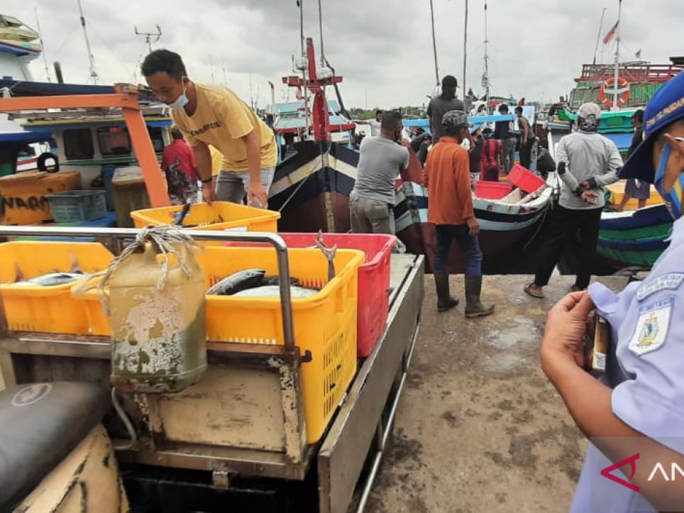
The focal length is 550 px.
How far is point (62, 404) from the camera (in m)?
1.194
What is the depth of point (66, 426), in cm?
116.7
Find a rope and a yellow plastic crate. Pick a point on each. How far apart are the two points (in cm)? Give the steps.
Rope: pixel (162, 245), depth ≈ 114.2 cm
Yellow plastic crate: pixel (266, 318), depth ≈ 125.0 cm
Gap across the image ≈ 25.4 cm
Depth gap = 125.0 − 114.2 = 10.8 cm
Straight-line distance = √(gap across the image² + depth gap²) = √(25.4² + 10.8²) = 27.6 cm
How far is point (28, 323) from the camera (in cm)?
137.7
